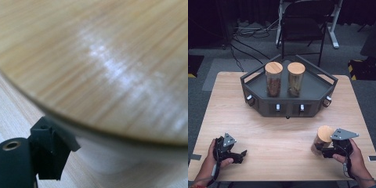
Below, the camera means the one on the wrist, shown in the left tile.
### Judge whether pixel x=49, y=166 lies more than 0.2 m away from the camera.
No.

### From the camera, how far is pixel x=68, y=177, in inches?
Around 6.3 in.

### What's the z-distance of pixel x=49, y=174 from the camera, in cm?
The camera is 7.8 cm from pixel x=49, y=174.

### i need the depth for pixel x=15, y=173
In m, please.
About 0.058 m.

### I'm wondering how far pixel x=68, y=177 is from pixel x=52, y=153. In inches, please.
About 3.8 in apart.

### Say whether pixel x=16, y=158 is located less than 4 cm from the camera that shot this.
No.

